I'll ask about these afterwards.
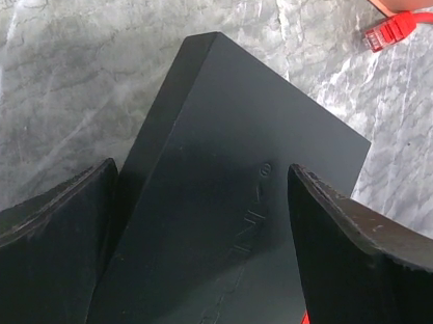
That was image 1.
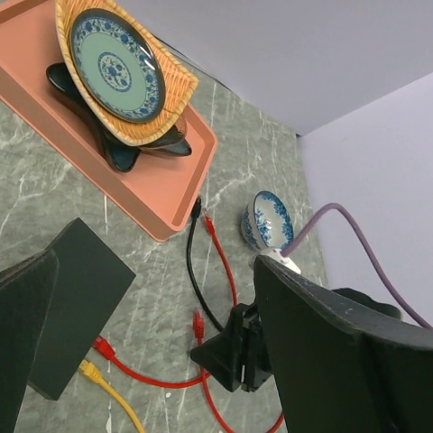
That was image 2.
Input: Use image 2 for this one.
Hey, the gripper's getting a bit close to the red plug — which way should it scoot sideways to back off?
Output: right
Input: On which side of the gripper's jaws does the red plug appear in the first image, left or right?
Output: right
